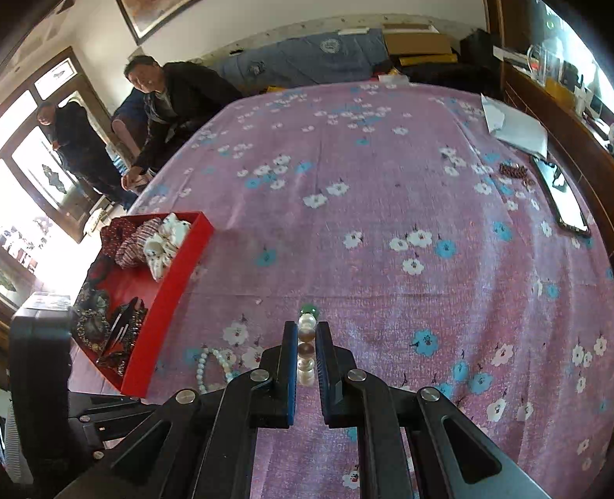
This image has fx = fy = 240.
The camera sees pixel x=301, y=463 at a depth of 13.0 centimeters.
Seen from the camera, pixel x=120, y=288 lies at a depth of 28.3 centimeters.
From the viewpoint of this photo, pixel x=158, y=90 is 88.9 centimeters away.
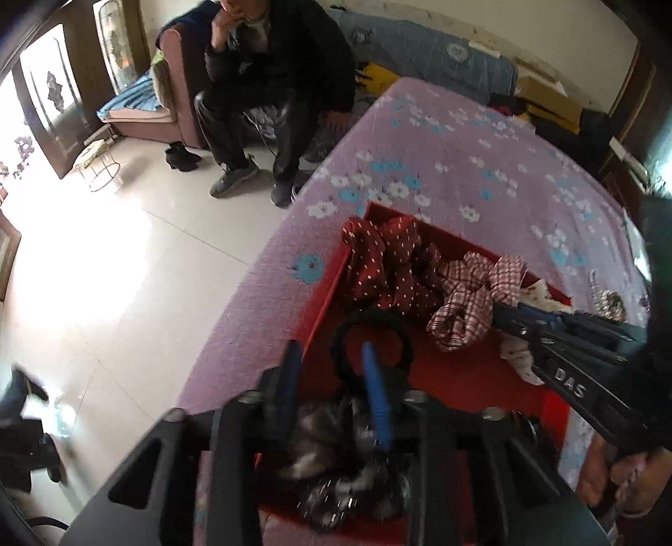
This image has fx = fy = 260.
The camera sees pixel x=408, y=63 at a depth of 104.0 centimeters.
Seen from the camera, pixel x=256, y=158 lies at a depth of 140.2 centimeters.
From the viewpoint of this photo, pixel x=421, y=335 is 18.9 centimeters away.
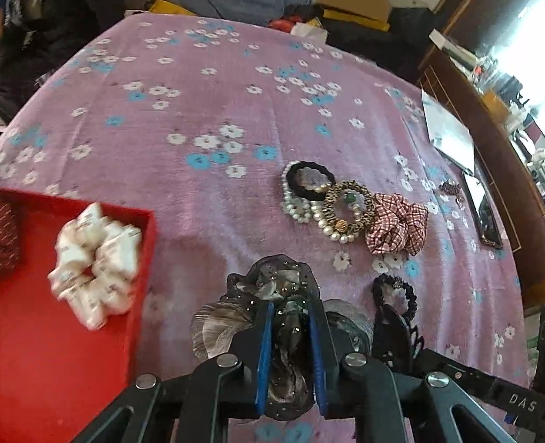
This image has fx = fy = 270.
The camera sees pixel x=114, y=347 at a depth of 16.5 centimeters.
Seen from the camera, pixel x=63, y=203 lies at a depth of 18.1 centimeters.
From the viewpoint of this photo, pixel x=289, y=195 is 28.2 centimeters away.
